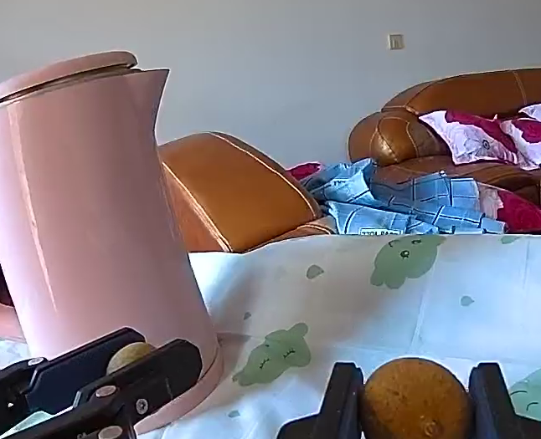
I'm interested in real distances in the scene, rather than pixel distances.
The spot at x=522, y=149 from the spot at x=80, y=114, distance?
2.44 m

How far into the scene is the spot at x=157, y=437, counting from the camera?
0.30 m

ok so the spot at x=287, y=143 and the spot at x=521, y=214, which one is further away from the camera in this shot
the spot at x=287, y=143

distance the spot at x=469, y=404 and the spot at x=521, y=214
1.48 m

From where this photo was taken, how far away is the spot at x=508, y=130?
2.40 m

How far is the spot at x=157, y=437 away from the spot at x=508, y=130?
2.53 m

Give me the depth of the spot at x=522, y=149.
2.30 m

